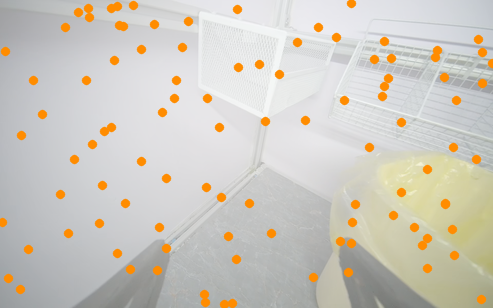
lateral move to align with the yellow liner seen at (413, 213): 15 cm right
